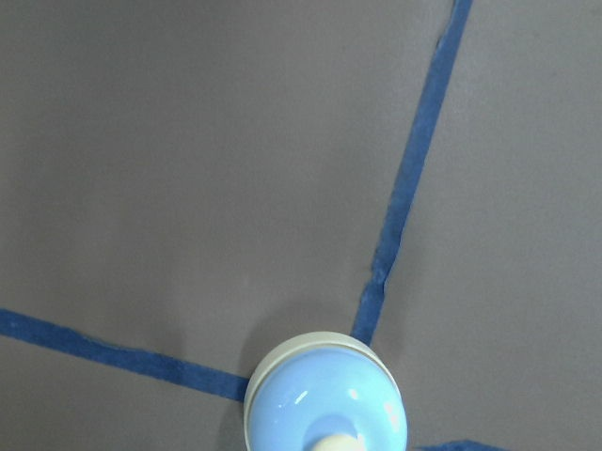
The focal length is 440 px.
In camera coordinates, the spot at x=558, y=33 has a depth of 8 inches.
The image puts the spot at x=82, y=346 at a depth of 7 inches.
The spot at x=105, y=138 sits 7 inches from the camera.
In the real scene, the spot at x=558, y=33 and the spot at x=72, y=106 are separated by 8 inches, point to point.
In camera coordinates, the spot at x=570, y=76 has a depth of 8 inches.
In camera coordinates, the spot at x=72, y=106 has a depth of 7 inches.
As the crow flies, the spot at x=105, y=138 to the spot at x=523, y=140 is 7 inches.
The spot at x=409, y=434 is at a depth of 7 inches.
